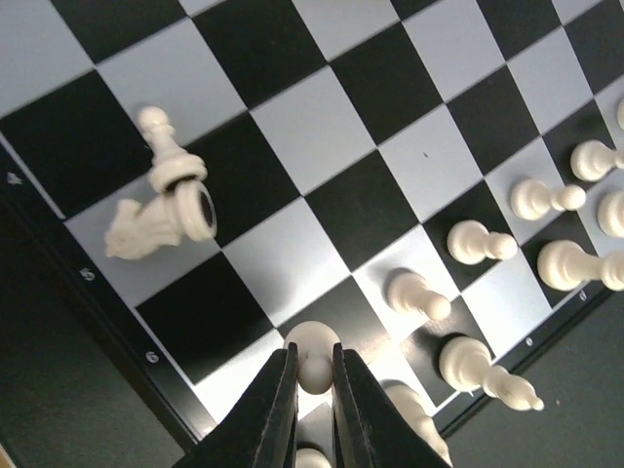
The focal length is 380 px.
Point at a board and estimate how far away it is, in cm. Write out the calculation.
Location: (354, 127)
Endpoints: (27, 218), (595, 218)
Apparent size = 595 − 27 = 568 px
True size ≈ 20.6 cm
Depth = focal length × true size / apparent size = 380 × 20.6 / 568 = 13.8 cm
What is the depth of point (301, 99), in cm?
12.5
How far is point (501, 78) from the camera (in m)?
0.144
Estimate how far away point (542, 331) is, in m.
0.154
